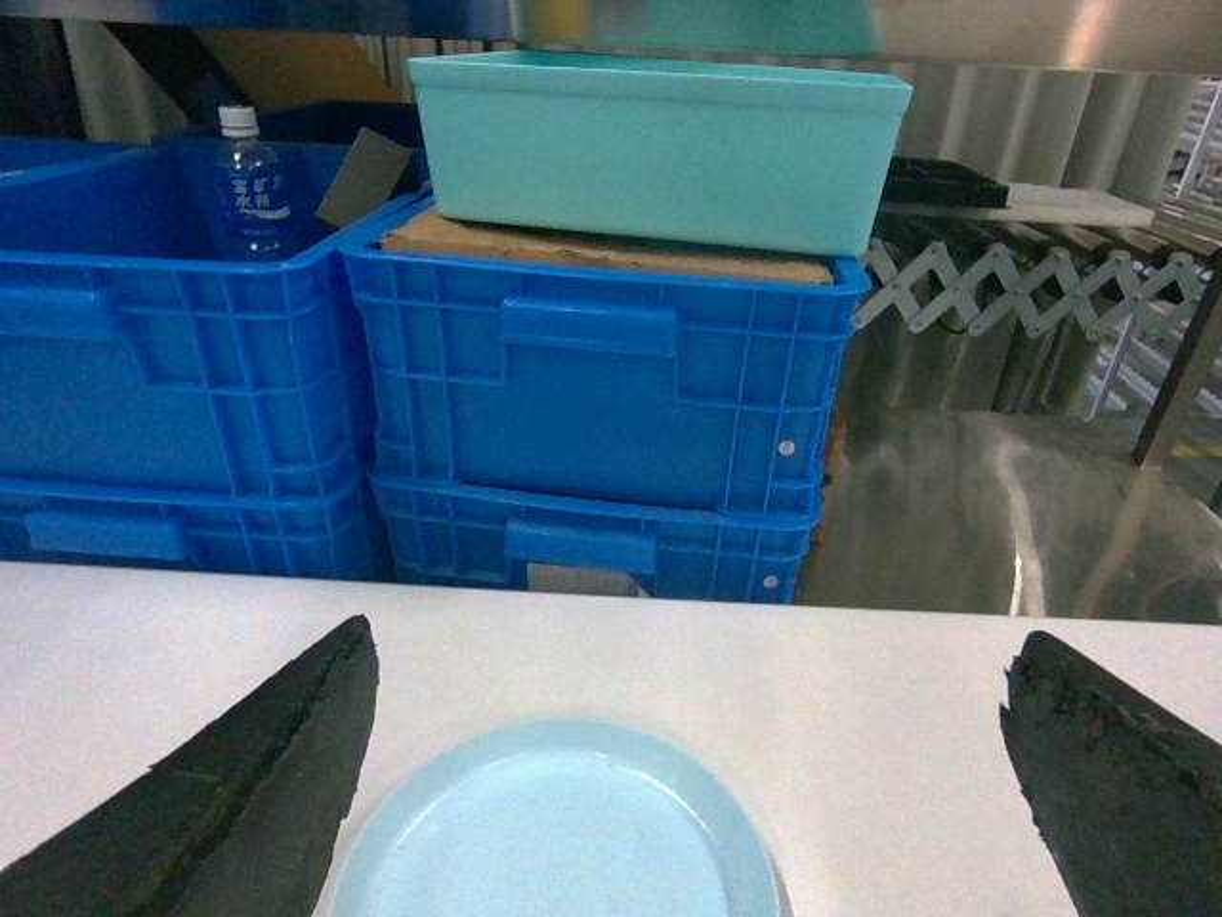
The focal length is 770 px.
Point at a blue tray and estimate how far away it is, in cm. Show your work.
Position in the image: (556, 831)
Endpoints: (369, 817), (747, 817)
Apparent size = 747 − 369 = 378 px
Real size ≈ 17.6 cm
Distance = focal length × real size / apparent size = 770 × 17.6 / 378 = 35.9 cm
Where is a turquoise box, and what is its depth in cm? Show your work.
Position in the image: (659, 144)
Endpoints: (423, 135), (888, 167)
Apparent size = √((888 − 423)² + (167 − 135)²) = 466 px
Real size ≈ 30.1 cm
Distance = focal length × real size / apparent size = 770 × 30.1 / 466 = 49.7 cm
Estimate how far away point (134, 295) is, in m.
0.431
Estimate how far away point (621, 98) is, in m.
0.469
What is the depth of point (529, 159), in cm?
50.0
